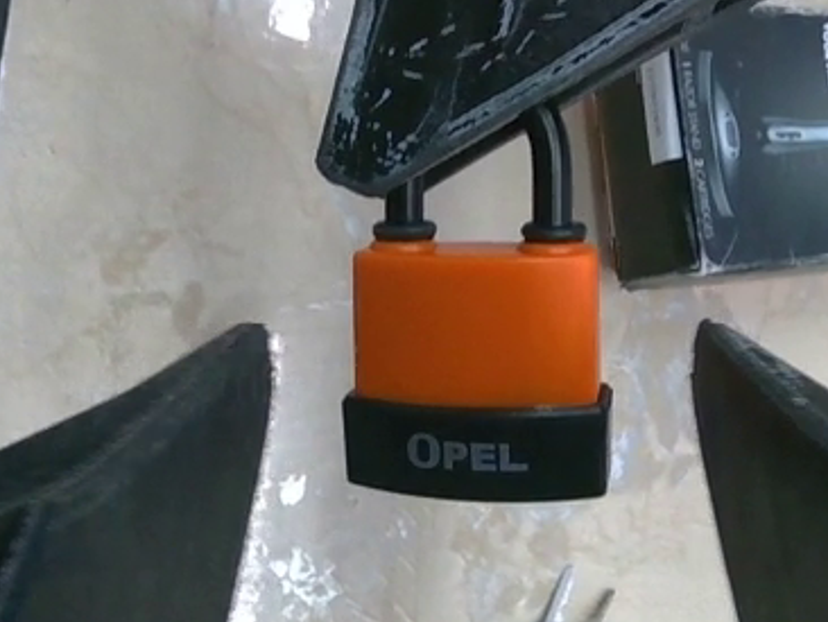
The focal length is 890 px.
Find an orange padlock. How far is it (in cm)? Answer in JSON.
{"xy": [478, 401], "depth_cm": 14.3}
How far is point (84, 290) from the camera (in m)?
0.290
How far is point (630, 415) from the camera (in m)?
0.371
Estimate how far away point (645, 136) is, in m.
0.319
